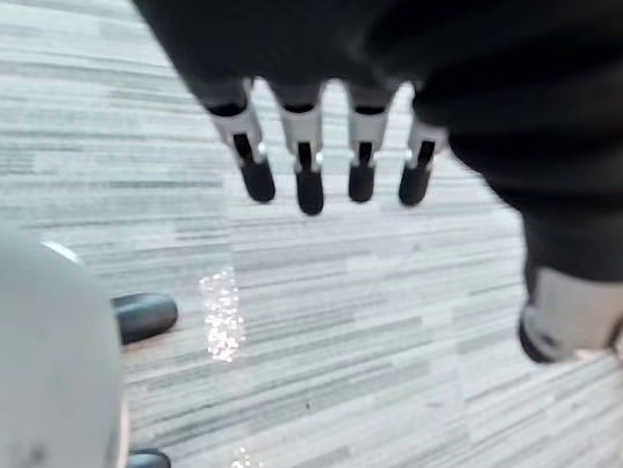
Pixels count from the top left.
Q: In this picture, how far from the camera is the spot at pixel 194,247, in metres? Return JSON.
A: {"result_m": 0.593}
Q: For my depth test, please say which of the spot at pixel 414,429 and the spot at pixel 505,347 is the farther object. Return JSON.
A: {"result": "spot at pixel 505,347"}
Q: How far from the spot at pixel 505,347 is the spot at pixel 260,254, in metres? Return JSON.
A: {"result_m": 0.648}
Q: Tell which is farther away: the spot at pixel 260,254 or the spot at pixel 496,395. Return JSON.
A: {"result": "spot at pixel 496,395"}
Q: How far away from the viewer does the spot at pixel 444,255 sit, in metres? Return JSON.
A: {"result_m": 0.786}
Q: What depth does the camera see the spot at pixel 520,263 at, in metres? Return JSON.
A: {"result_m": 0.887}
